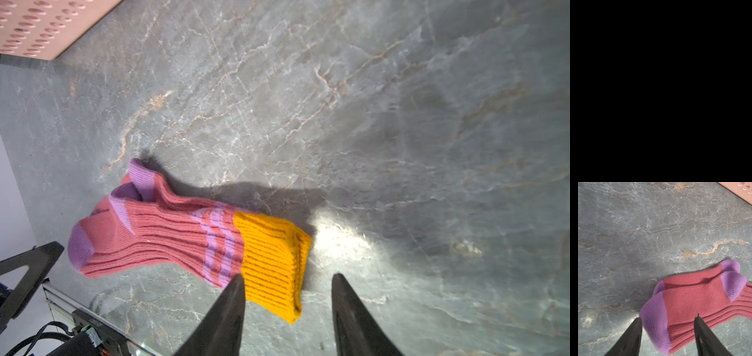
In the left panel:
The forward offset of the mustard cuff @ (271, 256) from the gripper's fingertips along the gripper's pointing direction is 2.8 centimetres.
The TCP must translate sideways to align with the mustard cuff @ (271, 256), by 1.0 centimetres left.
